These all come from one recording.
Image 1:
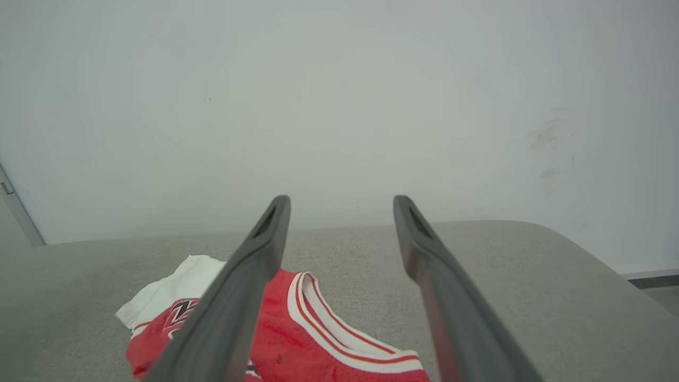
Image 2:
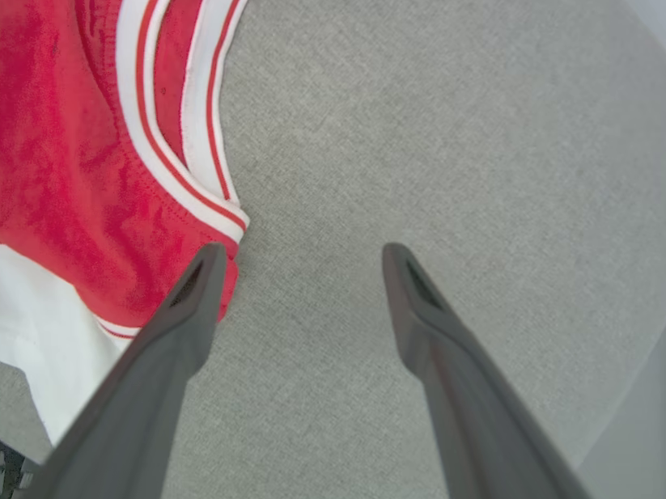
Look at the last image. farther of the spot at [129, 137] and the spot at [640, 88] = The spot at [640, 88]
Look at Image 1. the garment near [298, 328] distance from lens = 24.1 cm
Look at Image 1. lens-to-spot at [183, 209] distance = 67.3 cm
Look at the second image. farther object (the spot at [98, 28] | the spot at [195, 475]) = The spot at [195, 475]
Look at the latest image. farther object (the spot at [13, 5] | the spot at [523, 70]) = The spot at [523, 70]
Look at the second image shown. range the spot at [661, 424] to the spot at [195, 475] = 95.9 cm
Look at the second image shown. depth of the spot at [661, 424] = 82.2 cm
